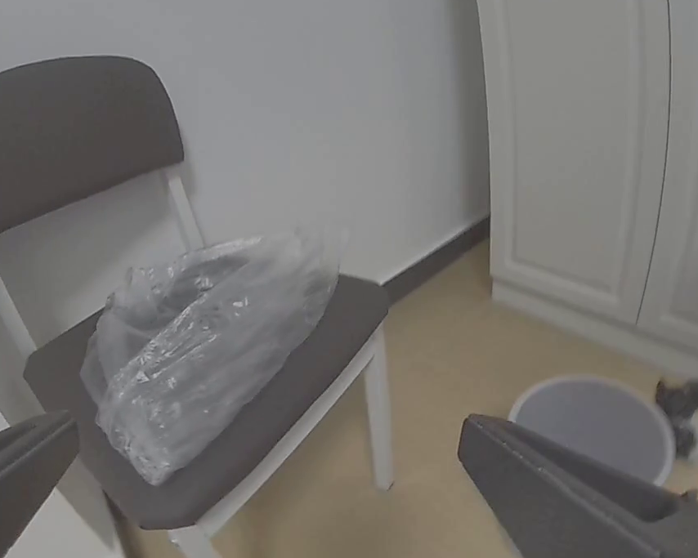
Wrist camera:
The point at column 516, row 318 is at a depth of 44.2 inches.
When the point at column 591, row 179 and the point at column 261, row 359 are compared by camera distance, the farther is the point at column 591, row 179.
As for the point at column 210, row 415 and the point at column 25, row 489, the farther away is the point at column 210, row 415.
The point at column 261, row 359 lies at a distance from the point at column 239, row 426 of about 2.5 inches.
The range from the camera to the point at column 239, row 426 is 14.3 inches.
